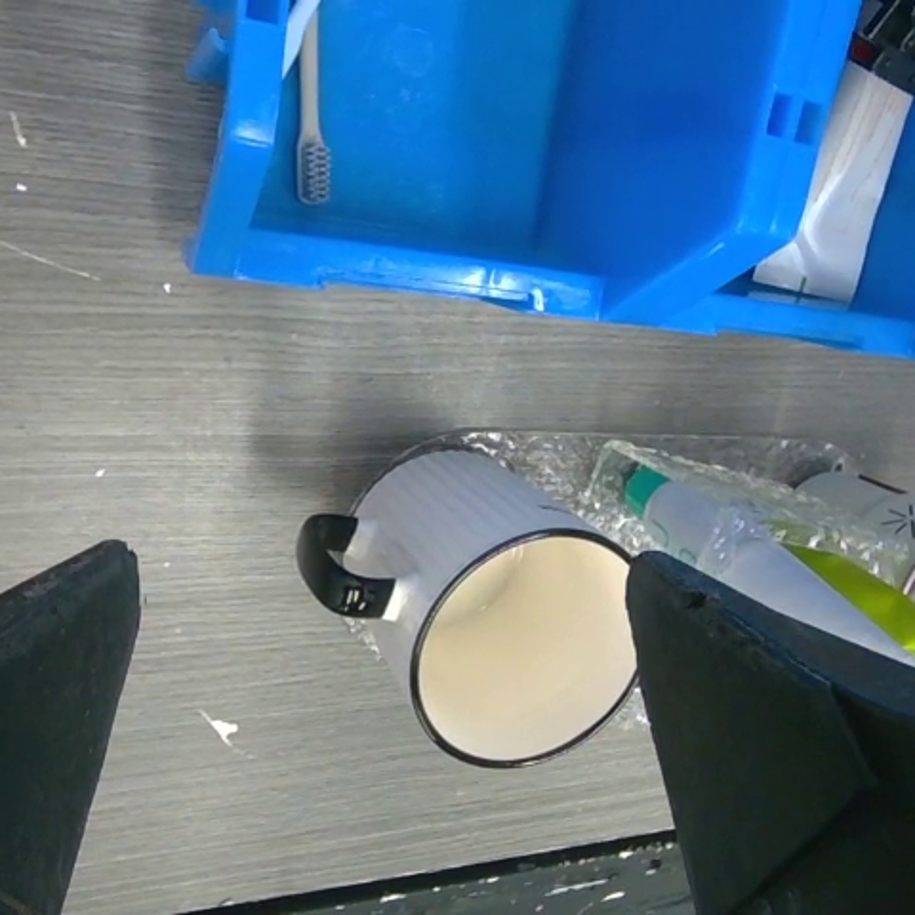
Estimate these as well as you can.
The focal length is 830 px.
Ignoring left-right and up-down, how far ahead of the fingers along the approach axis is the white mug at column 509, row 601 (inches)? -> approx. 3.9 inches
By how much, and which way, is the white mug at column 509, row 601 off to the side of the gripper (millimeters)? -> 52 millimeters right
